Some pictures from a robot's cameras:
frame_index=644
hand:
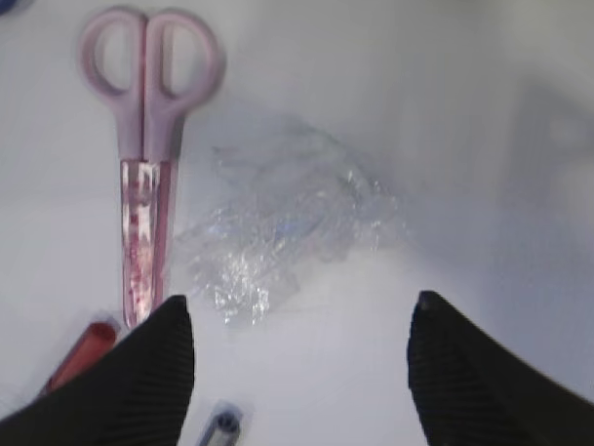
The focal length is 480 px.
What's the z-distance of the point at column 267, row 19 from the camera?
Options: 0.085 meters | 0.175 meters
0.175 meters
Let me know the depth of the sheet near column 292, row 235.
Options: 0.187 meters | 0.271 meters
0.187 meters
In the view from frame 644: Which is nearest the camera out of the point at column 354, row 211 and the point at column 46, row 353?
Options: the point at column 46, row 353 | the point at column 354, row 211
the point at column 354, row 211
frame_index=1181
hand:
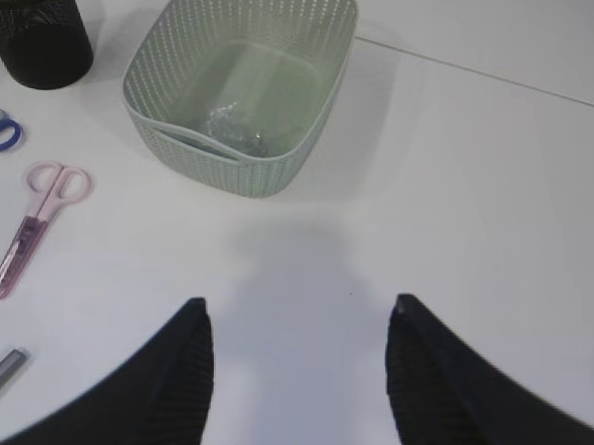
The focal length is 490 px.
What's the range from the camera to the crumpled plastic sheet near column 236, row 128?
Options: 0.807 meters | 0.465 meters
0.465 meters
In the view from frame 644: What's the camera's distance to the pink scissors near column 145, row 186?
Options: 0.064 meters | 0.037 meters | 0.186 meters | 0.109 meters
0.186 meters
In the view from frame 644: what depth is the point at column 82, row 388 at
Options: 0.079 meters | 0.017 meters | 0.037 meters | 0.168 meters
0.079 meters
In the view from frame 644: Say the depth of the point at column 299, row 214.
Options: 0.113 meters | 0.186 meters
0.186 meters
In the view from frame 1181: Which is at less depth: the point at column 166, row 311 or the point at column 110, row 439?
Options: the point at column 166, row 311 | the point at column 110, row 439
the point at column 110, row 439
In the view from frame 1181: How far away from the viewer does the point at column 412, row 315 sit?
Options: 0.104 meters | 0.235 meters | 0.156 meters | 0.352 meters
0.104 meters
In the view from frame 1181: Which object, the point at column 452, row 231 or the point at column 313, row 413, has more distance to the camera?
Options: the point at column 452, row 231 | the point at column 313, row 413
the point at column 452, row 231
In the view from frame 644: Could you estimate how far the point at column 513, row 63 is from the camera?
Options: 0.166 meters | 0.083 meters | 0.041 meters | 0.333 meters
0.166 meters
